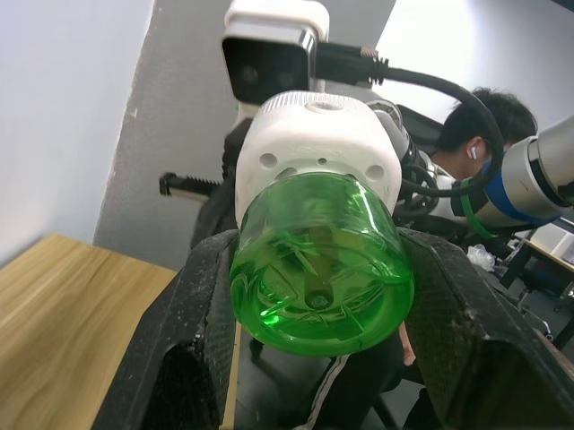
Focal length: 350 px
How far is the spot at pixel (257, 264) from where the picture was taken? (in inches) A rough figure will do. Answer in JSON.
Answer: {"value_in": 3}
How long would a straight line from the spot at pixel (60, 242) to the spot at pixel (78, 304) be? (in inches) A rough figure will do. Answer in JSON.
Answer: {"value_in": 5}
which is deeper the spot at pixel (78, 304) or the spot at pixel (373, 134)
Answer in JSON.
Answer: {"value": "spot at pixel (78, 304)"}
